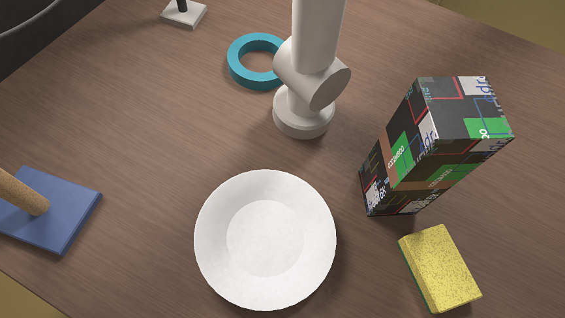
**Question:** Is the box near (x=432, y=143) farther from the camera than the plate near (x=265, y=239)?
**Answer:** no

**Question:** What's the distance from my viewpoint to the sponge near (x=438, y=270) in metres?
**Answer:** 0.425 metres

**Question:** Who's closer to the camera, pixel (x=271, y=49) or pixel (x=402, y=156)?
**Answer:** pixel (x=402, y=156)

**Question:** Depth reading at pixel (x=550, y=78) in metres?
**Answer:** 0.638 metres

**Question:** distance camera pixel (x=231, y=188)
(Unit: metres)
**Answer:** 0.469 metres

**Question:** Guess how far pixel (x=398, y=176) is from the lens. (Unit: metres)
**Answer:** 0.374 metres

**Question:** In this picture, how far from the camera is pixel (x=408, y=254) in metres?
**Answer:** 0.440 metres

